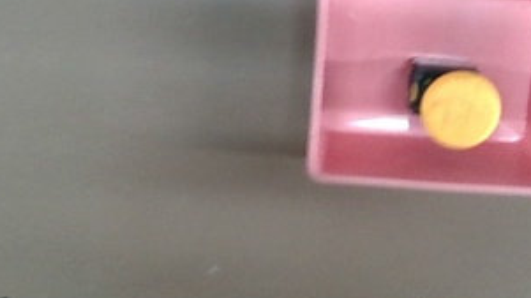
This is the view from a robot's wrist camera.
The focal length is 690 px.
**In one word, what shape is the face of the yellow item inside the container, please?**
Round

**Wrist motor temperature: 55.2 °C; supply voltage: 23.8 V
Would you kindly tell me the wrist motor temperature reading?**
The wrist motor temperature is 55.2 °C.

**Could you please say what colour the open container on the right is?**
The container is pink.

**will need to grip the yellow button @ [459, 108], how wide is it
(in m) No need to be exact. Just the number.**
0.04

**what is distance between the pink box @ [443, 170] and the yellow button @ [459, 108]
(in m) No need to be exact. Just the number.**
0.06

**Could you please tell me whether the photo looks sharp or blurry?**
Somewhat blurry

